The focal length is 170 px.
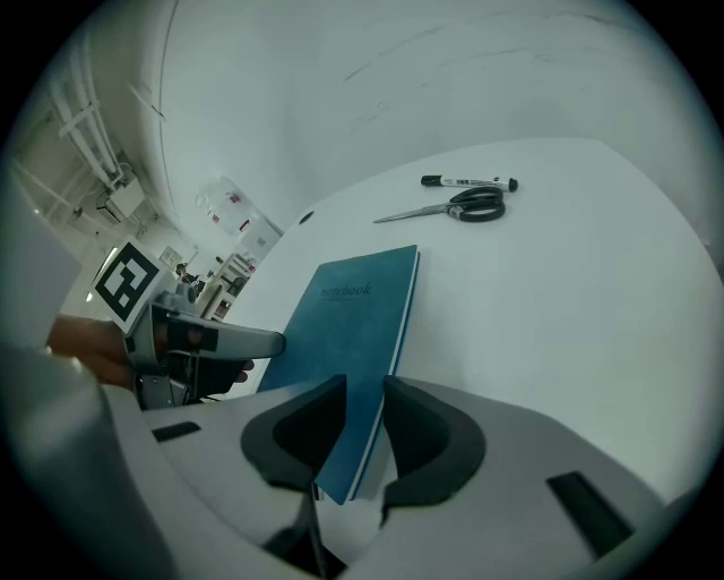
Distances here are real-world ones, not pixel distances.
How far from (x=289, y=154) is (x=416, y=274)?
0.913 m

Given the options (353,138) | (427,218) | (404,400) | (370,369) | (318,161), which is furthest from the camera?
(318,161)

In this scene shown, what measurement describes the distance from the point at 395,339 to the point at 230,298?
138.2cm

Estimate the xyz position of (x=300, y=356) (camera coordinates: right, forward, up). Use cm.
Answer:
(-6.0, 14.9, -6.1)

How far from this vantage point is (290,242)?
1.531ft

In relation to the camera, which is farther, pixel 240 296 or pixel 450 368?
pixel 240 296

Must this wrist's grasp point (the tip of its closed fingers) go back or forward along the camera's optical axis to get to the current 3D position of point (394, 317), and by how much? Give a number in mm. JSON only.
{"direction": "forward", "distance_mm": 25}

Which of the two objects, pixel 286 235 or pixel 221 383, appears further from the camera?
pixel 286 235

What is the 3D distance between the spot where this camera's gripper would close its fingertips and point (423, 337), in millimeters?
57

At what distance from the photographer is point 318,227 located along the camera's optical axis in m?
0.407

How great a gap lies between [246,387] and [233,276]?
500.2cm

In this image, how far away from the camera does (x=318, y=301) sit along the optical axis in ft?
0.570

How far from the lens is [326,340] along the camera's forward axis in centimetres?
14.5

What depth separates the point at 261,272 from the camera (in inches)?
18.13

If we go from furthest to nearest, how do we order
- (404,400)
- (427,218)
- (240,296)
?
(240,296) > (427,218) > (404,400)

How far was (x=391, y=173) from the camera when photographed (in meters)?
0.374

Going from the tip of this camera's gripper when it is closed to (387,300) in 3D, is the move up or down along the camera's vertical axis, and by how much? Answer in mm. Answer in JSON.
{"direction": "up", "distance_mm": 45}

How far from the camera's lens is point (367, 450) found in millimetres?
98

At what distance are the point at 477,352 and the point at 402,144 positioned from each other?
659 millimetres

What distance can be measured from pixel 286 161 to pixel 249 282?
66.3 centimetres

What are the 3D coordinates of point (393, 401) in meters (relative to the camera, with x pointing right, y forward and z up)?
(0.017, 0.088, -0.063)

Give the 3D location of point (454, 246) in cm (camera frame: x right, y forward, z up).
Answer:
(8.8, 15.4, 4.4)

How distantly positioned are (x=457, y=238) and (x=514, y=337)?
0.355ft

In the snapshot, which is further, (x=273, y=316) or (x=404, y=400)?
(x=273, y=316)

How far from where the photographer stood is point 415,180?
0.931ft

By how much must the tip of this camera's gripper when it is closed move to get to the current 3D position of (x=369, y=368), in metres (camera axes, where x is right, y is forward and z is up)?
(0.011, 0.014, -0.004)

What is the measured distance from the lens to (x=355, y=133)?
490 millimetres
